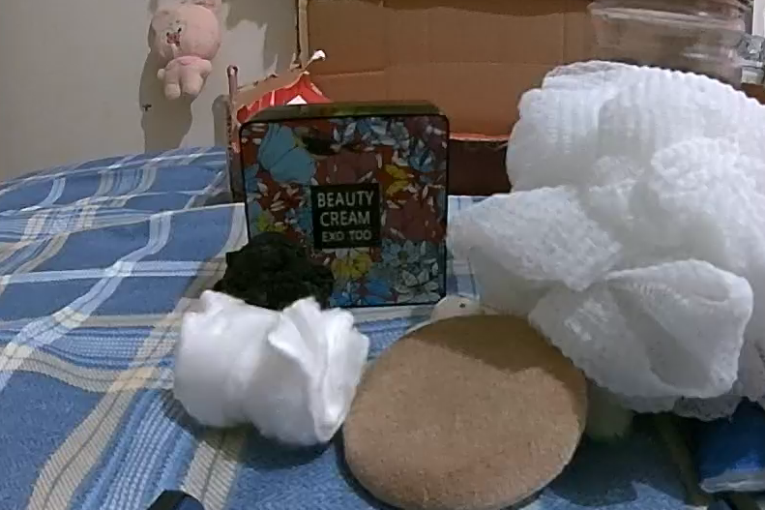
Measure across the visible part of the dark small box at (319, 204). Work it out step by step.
Real size ≈ 6.6 cm
Opposite edges: (246, 206), (446, 203)
Size in the image = sqrt((446 - 246)^2 + (206 - 203)^2) = 200 px
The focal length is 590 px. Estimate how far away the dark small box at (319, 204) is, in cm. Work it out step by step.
Distance from the camera = focal length * real size / size in the image = 590 * 6.6 / 200 = 19.5 cm
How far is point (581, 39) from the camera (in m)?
0.491
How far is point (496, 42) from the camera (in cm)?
49.0
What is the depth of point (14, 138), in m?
1.216
